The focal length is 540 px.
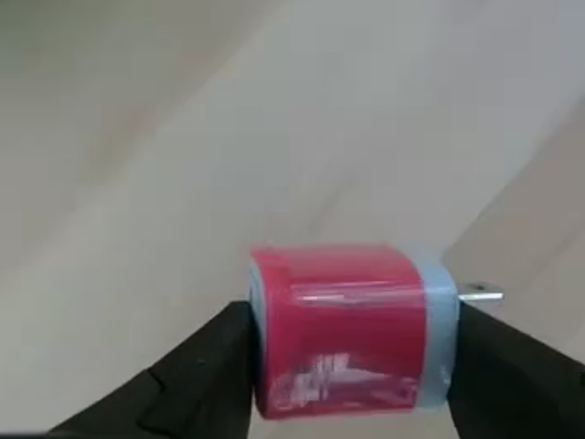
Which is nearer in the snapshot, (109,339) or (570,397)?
(570,397)

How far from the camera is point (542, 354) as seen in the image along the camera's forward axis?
80mm

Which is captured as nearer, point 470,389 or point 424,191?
point 470,389

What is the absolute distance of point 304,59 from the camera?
0.167 meters

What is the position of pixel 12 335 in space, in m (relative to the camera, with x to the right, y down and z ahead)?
(-0.084, 0.035, 0.163)

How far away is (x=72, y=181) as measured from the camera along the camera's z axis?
0.165 m

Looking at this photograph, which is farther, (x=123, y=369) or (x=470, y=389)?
(x=123, y=369)

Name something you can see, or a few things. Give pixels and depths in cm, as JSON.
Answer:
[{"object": "red block", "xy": [347, 330], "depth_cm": 9.3}]

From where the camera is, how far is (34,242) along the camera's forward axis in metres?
0.164

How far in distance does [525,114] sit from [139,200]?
12.1 centimetres

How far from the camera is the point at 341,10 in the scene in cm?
16.8

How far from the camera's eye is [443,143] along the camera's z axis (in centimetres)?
16.7

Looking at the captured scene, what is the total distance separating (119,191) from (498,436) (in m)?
0.126

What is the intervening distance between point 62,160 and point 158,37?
47mm

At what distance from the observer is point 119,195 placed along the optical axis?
0.165 meters

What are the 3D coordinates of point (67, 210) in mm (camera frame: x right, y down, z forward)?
(-68, -3, 164)

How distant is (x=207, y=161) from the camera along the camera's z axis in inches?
6.52
